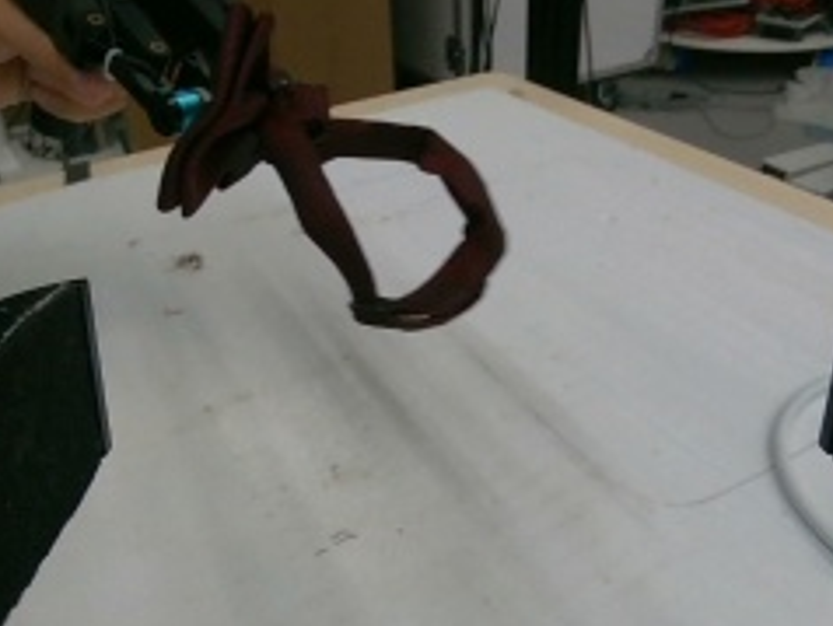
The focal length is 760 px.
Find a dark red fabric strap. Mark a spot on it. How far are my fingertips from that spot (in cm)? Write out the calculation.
Where the fingertips would meet: at (441, 319), depth ≈ 11.2 cm
Dark red fabric strap: at (264, 124), depth ≈ 21.7 cm
Ahead = object depth - fingertip depth = 21.7 - 11.2 = 10.5 cm
Right of the fingertips ≈ -4.2 cm
Down from the fingertips ≈ -4.9 cm
Straight-line distance = √(ahead² + right² + down²) = √(10.5² + (-4.2)² + (-4.9)²) = 12.3 cm
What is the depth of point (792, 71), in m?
2.829
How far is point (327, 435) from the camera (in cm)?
32.7
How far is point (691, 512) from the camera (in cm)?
27.8
